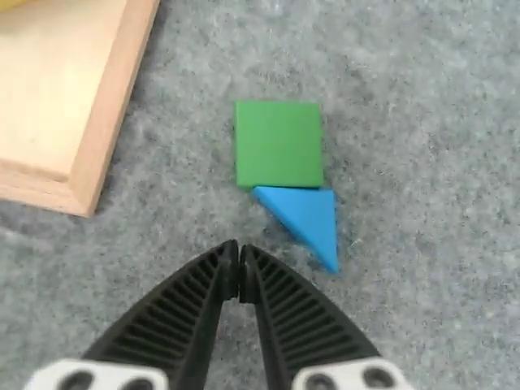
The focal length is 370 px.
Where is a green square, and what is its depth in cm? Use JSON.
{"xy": [279, 145], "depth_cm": 15.0}
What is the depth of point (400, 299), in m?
0.167
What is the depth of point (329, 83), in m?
0.175
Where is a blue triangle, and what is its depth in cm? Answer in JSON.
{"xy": [305, 218], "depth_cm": 14.9}
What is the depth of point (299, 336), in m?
0.087
